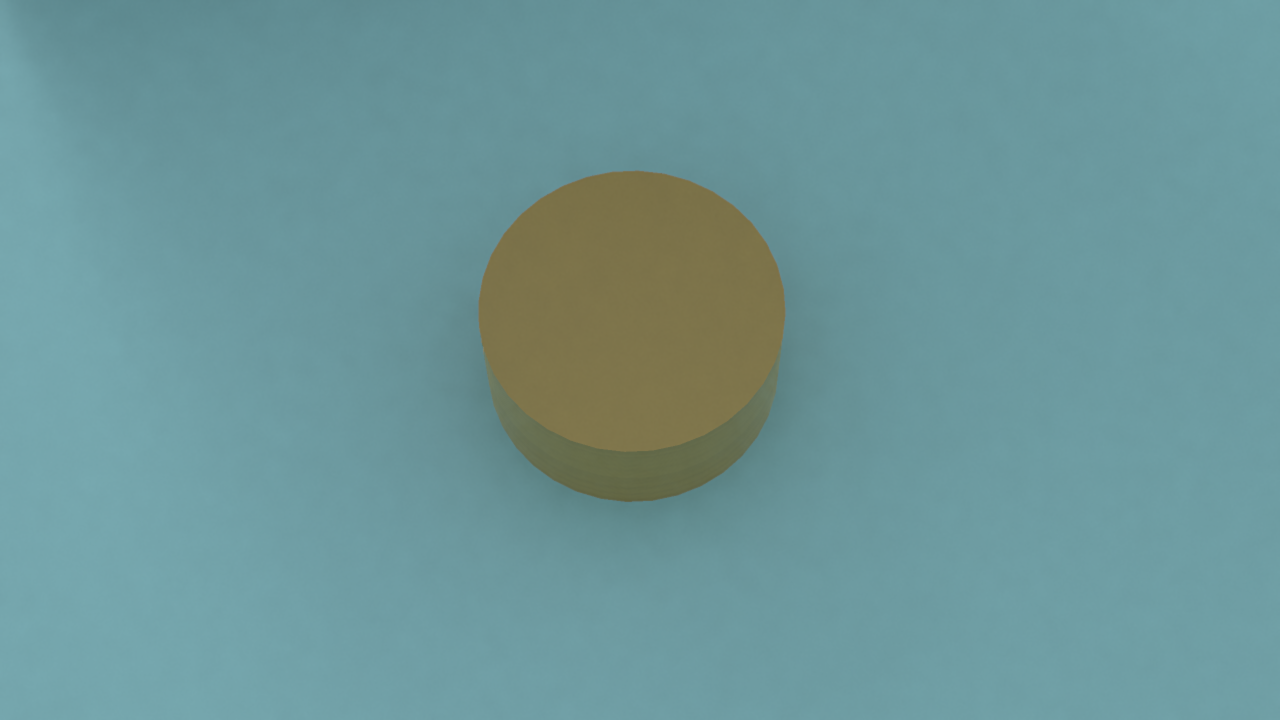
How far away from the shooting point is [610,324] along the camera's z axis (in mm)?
324

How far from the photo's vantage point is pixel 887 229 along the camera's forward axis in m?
0.352

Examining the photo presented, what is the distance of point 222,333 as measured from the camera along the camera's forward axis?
346 mm

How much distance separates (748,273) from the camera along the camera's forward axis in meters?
0.327

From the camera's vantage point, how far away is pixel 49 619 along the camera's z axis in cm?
32.9

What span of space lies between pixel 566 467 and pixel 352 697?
4.4 centimetres

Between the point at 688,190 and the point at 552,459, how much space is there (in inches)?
1.70

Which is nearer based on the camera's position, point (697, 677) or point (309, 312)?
point (697, 677)

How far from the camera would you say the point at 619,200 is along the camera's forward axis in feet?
1.087

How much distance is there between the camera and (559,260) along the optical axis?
1.075ft

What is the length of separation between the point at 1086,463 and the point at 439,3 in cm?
12.5

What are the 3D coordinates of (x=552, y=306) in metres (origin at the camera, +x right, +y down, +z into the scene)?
(-0.012, -0.008, 0.325)

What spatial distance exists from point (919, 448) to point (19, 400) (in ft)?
0.437

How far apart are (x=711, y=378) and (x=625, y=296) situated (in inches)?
0.68

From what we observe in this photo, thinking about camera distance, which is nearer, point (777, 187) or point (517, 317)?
point (517, 317)

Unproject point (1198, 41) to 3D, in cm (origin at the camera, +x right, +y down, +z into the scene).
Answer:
(8.8, -5.0, 36.5)

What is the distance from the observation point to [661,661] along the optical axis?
0.327 m

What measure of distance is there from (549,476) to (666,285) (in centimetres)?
3.4

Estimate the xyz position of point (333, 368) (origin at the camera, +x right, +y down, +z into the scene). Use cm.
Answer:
(-4.6, 0.1, 34.4)

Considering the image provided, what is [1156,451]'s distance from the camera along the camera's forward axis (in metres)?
0.338

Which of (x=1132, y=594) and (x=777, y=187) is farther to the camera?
(x=777, y=187)
